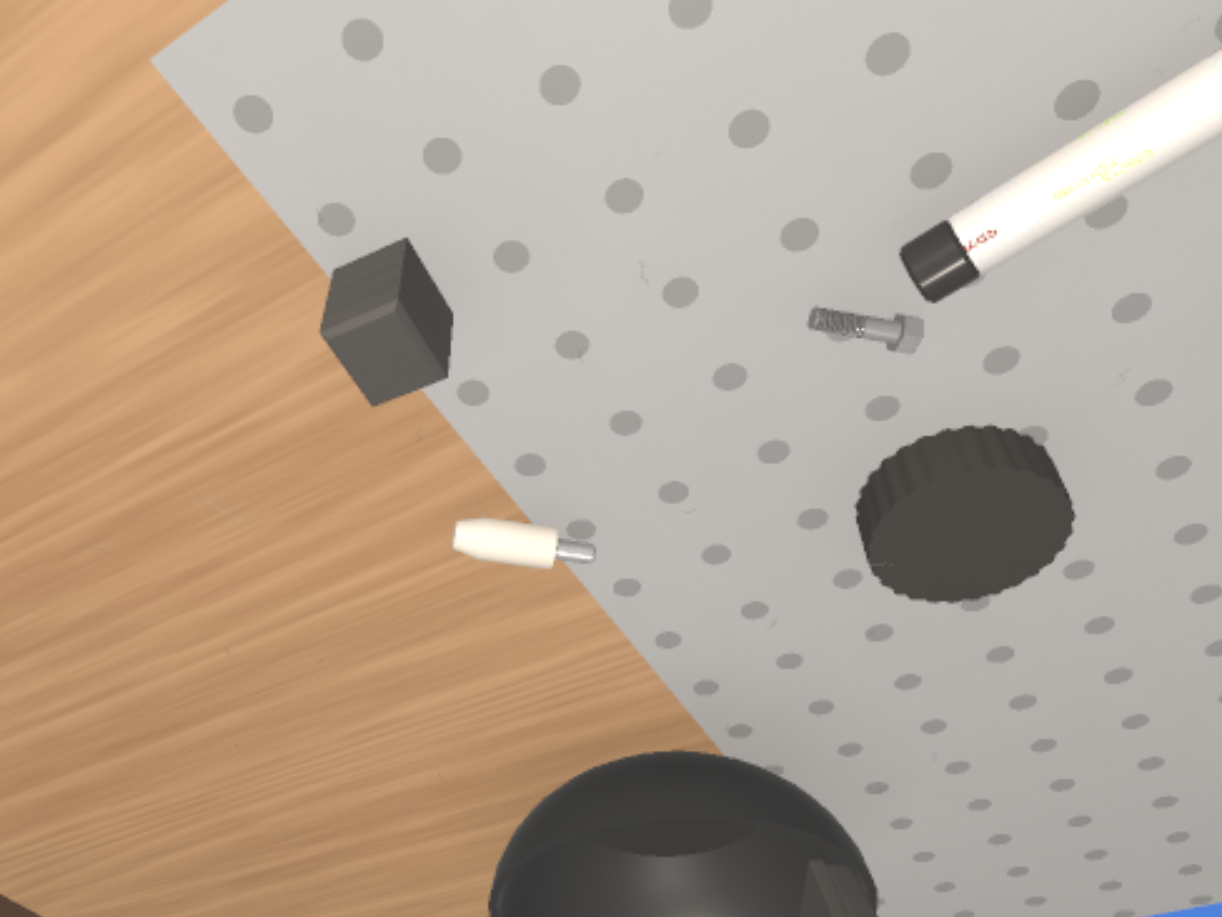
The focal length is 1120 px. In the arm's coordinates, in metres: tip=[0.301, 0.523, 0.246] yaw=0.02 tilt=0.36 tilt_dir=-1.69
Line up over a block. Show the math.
Block: at (389, 324)
Going straight down, the gripper lands at: (420, 209)
Error right in the image ≈ -0.004 m
Error up in the image ≈ -0.010 m
Image right, in the arm's axes = (cos(yaw), sin(yaw)) = (cos(0.02), sin(0.02)) = (1.000, 0.020)
Image up, in the arm's axes = (-sin(yaw), cos(yaw)) = (-0.020, 1.000)
Move = error right × image right + error up × image up = -0.004 × (1.000, 0.020) + (-0.010) × (-0.020, 1.000) = (-0.004, -0.010) m
New position = tip + move = (0.301, 0.523) + (-0.004, -0.010) = (0.297, 0.513) m
Distance to move = √((-0.004)² + (-0.010)²) = 0.011 m
Lined up to begin with (within 0.02 m)? 0.011 < 0.02, so yes
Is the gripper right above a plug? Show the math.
Plug: at (517, 544)
Going straight down, the gripper lands at: (420, 209)
Error right in the image ≈ 0.023 m
Error up in the image ≈ -0.088 m
Image right, in the arm's axes = (cos(yaw), sin(yaw)) = (cos(0.02), sin(0.02)) = (1.000, 0.020)
Image up, in the arm's axes = (-sin(yaw), cos(yaw)) = (-0.020, 1.000)
Move = error right × image right + error up × image up = 0.023 × (1.000, 0.020) + (-0.088) × (-0.020, 1.000) = (0.025, -0.088) m
New position = tip + move = (0.301, 0.523) + (0.025, -0.088) = (0.326, 0.435) m
Distance to move = √(0.025² + (-0.088)²) = 0.091 m
Lined up (within 0.02 m)? 0.091 ≥ 0.02, so no
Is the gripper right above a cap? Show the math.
Cap: at (962, 514)
Going straight down, the gripper lands at: (420, 209)
Error right in the image ≈ 0.128 m
Error up in the image ≈ -0.068 m
Image right, in the arm's axes = (cos(yaw), sin(yaw)) = (cos(0.02), sin(0.02)) = (1.000, 0.020)
Image up, in the arm's axes = (-sin(yaw), cos(yaw)) = (-0.020, 1.000)
Move = error right × image right + error up × image up = 0.128 × (1.000, 0.020) + (-0.068) × (-0.020, 1.000) = (0.129, -0.065) m
New position = tip + move = (0.301, 0.523) + (0.129, -0.065) = (0.430, 0.458) m
Distance to move = √(0.129² + (-0.065)²) = 0.144 m
Lined up (within 0.02 m)? 0.144 ≥ 0.02, so no
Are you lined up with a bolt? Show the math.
Bolt: at (870, 329)
Going straight down, the gripper lands at: (420, 209)
Error right in the image ≈ 0.096 m
Error up in the image ≈ -0.022 m
Image right, in the arm's axes = (cos(yaw), sin(yaw)) = (cos(0.02), sin(0.02)) = (1.000, 0.020)
Image up, in the arm's axes = (-sin(yaw), cos(yaw)) = (-0.020, 1.000)
Move = error right × image right + error up × image up = 0.096 × (1.000, 0.020) + (-0.022) × (-0.020, 1.000) = (0.096, -0.020) m
New position = tip + move = (0.301, 0.523) + (0.096, -0.020) = (0.397, 0.503) m
Distance to move = √(0.096² + (-0.020)²) = 0.098 m
Lined up (within 0.02 m)? 0.098 ≥ 0.02, so no
